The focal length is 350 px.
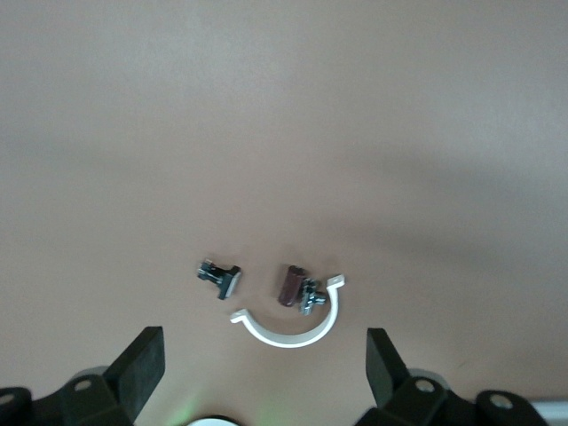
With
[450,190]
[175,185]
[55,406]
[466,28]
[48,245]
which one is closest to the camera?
[55,406]

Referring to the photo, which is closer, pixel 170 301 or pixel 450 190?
pixel 450 190

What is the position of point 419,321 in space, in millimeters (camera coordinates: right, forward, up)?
(220, 569, -174)

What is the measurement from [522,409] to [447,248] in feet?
1.55

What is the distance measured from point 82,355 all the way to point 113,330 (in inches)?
3.61

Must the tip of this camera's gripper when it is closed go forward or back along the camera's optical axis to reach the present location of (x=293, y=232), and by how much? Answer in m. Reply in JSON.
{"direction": "forward", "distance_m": 0.376}

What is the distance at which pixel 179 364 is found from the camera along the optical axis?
0.64 m

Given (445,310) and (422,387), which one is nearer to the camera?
(422,387)

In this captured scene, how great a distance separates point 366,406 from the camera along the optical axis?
632mm

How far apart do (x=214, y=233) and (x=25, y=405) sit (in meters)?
0.46

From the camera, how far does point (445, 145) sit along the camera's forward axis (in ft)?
1.58

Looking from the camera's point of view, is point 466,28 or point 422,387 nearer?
point 422,387

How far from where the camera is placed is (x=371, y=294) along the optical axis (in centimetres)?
56.1

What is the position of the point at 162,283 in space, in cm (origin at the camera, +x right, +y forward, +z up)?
(-21.2, 58.8, -11.4)

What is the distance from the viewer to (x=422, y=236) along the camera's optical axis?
0.53 m

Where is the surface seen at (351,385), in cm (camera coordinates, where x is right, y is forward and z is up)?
(11.8, 62.0, -30.6)

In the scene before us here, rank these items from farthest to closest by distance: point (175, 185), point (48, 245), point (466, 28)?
1. point (48, 245)
2. point (175, 185)
3. point (466, 28)

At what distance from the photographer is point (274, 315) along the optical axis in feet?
1.93

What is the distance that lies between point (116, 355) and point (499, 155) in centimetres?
72.9

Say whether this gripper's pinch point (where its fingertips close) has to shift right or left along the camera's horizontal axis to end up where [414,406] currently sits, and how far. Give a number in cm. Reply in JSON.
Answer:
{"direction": "right", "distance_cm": 4.6}

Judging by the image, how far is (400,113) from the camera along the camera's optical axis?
474 millimetres

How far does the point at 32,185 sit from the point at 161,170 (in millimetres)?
223

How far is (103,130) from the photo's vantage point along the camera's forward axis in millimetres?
516

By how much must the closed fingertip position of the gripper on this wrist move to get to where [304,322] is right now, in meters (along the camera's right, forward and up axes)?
(0.041, 0.424, -0.119)

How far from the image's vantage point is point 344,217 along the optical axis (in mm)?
526

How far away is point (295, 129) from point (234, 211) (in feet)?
0.52

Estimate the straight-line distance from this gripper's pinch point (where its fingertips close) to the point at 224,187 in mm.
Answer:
388
